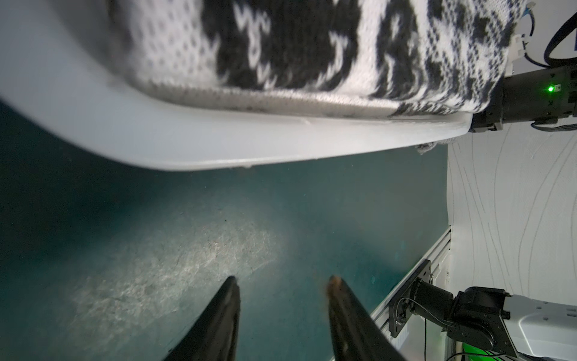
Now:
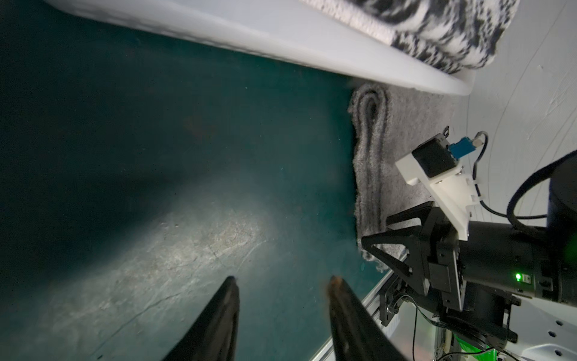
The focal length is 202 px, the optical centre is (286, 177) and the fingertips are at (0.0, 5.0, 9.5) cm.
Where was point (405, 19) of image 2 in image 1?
[410, 97]
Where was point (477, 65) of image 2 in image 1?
[472, 110]
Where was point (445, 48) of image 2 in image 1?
[443, 104]
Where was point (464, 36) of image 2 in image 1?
[458, 95]
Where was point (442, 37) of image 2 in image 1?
[440, 99]
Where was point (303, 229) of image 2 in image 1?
[321, 246]
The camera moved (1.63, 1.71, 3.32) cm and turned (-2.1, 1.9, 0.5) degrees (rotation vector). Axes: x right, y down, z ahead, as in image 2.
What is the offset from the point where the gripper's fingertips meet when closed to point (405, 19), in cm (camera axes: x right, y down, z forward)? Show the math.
Match in image 1: (410, 97)
Lens distortion: small
With the camera's turn undone = (410, 97) rotated by (2.1, -1.9, -0.5) degrees = (402, 89)
Disparity in y = 89 - 19 = 70 px
Pixels from centre = 89 - 177 = -88 px
Depth = (focal length * move down - pixels from centre * move ahead) / disparity = (202 * 1.71 - (-88) * 3.32) / 70 = (345.42 - (-292.16)) / 70 = 637.58 / 70 = 9.1 cm
Right of the camera: about 5.4 cm
Down from the camera: about -6.7 cm
Offset = (right, down, depth) - fingertips = (5.4, -6.7, 9.1) - (0.0, 5.0, 9.5) = (5.4, -11.7, -0.4) cm
If I closed now, would that point be between the fingertips? no
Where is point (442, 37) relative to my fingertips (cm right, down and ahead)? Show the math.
Match in image 1: (440, 99)
Lens distortion: small
With the camera's turn undone = (440, 99) rotated by (2.1, -1.9, -0.5) degrees = (431, 91)
Disparity in y = 91 - 37 = 54 px
Pixels from centre = 91 - 177 = -86 px
Depth = (focal length * move down - pixels from centre * move ahead) / disparity = (202 * 1.71 - (-86) * 3.32) / 54 = (345.42 - (-285.52)) / 54 = 630.94 / 54 = 11.7 cm
Right of the camera: about 9.1 cm
Down from the camera: about -7.6 cm
Offset = (right, down, depth) - fingertips = (9.1, -7.6, 11.7) - (0.0, 5.0, 9.5) = (9.1, -12.6, 2.2) cm
If I closed now, would that point be between the fingertips? no
